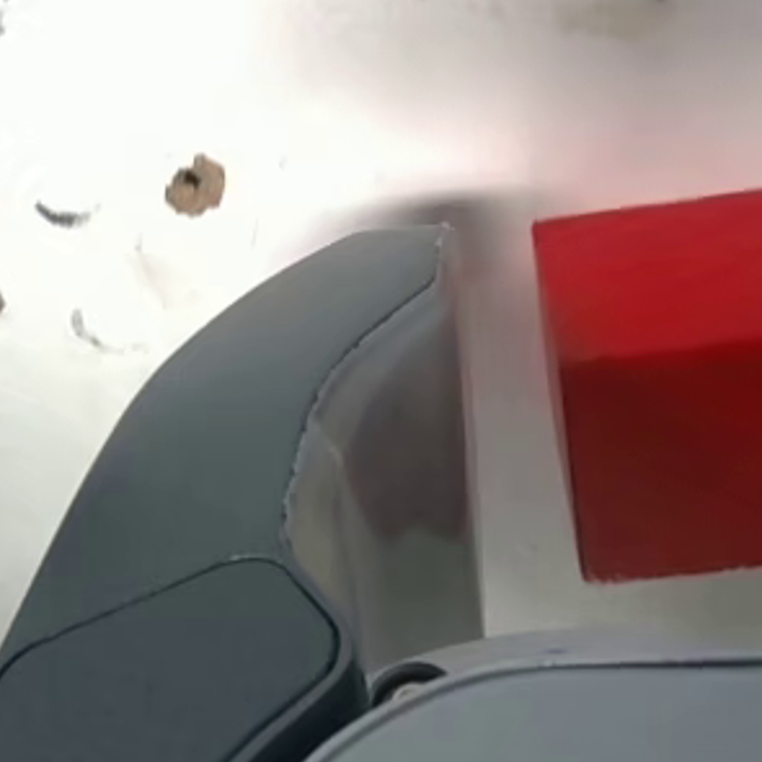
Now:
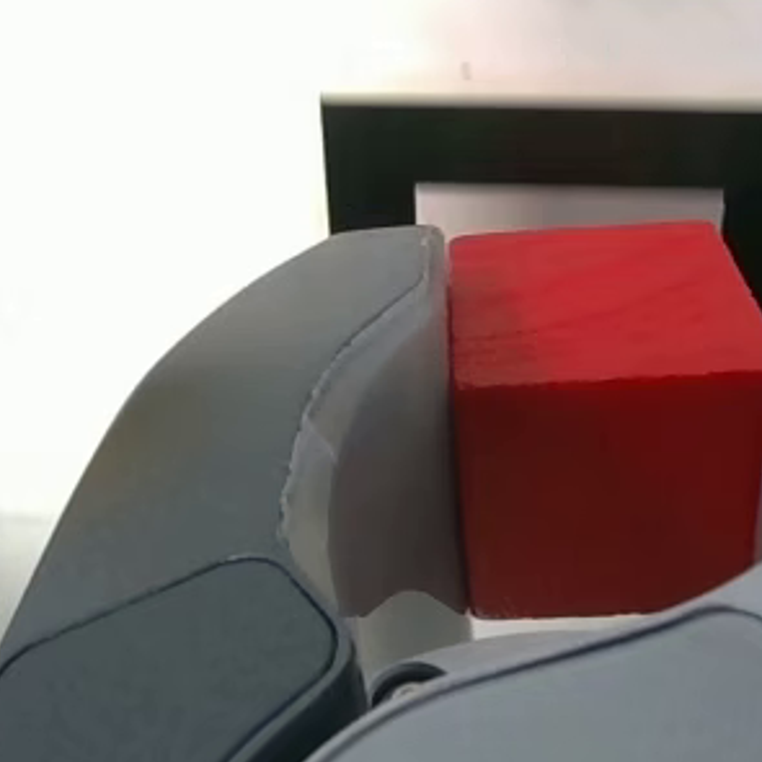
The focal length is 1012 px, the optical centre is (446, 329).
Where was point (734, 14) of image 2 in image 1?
out of view
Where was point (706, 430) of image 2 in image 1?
moved
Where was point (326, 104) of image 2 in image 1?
out of view
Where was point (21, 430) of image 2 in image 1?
out of view
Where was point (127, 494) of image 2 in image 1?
on the gripper
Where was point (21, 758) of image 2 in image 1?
on the gripper
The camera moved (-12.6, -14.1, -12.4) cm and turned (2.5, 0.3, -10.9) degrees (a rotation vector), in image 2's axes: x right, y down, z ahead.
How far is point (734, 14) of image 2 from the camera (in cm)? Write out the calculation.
Match in image 1: out of view, so can't triangulate
Depth ≈ 18.1 cm
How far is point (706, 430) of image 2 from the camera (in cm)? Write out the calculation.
Match in image 1: it moved, so can't triangulate
Depth ≈ 11.6 cm
